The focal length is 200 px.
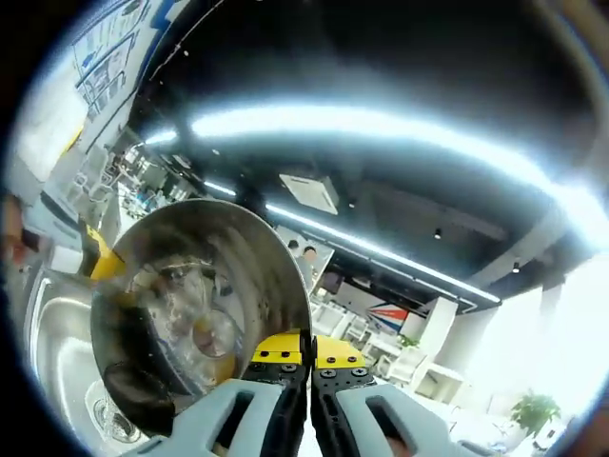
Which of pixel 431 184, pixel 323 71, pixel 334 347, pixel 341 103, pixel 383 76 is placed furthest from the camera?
pixel 431 184

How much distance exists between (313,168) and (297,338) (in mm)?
3331

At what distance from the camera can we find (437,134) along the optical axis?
1579 mm

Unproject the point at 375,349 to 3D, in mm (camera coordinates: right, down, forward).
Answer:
(1095, 2049, 3080)

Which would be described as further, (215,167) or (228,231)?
(215,167)

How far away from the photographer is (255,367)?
0.07 m

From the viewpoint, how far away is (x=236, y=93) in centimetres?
232.7

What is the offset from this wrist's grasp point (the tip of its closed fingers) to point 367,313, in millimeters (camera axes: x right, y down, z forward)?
(1485, 2130, 5077)

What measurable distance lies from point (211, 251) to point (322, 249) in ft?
15.02

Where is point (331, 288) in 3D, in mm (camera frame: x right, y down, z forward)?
(338, 1019, 3818)

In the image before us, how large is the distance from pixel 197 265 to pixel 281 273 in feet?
0.26

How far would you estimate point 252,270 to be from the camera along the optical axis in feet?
0.46

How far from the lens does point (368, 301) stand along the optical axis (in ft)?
17.48

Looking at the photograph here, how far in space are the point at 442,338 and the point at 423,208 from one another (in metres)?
4.23

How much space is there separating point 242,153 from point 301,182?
1.51 meters

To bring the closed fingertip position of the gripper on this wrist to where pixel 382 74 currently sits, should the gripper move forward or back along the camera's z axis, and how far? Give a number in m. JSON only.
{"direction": "forward", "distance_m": 1.286}

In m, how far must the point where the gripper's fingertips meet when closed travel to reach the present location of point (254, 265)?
0.06

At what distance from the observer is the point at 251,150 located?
3.53m

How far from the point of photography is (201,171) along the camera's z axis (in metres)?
5.49

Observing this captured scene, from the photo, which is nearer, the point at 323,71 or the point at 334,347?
the point at 334,347

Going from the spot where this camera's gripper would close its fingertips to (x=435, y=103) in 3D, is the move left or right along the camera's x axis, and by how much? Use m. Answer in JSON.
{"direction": "right", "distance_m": 1.160}

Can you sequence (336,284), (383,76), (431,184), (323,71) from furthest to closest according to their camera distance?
(336,284) → (431,184) → (323,71) → (383,76)

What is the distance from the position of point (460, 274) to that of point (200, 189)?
23.737ft

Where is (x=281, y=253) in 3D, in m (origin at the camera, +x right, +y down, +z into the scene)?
(-0.021, 0.011, 0.125)

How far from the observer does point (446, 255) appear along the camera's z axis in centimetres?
327.6

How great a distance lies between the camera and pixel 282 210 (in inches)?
198.51

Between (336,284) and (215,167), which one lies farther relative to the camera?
(215,167)
